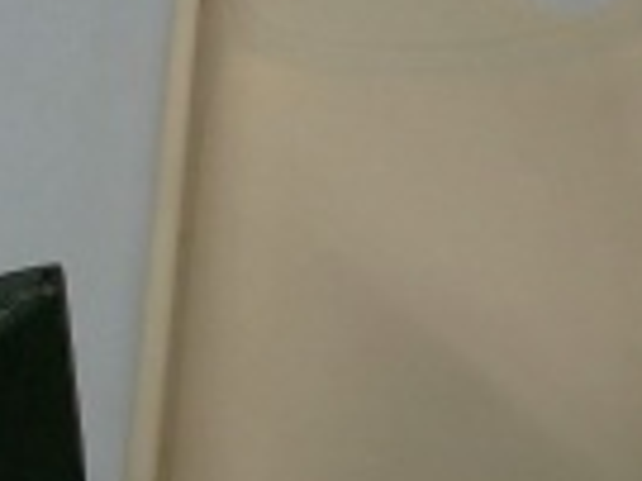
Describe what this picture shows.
It is a blurry close-up of a smooth beige item with a thin rim, possibly a case, against a pale grey background, with something dark poking in at the lower left.
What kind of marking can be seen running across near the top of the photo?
Faint curved lines
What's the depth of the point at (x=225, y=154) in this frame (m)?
0.157 metres
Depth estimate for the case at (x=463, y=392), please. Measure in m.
0.134 metres
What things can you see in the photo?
A large beige item with a raised edge, a pale grey surface and part of a dark object.
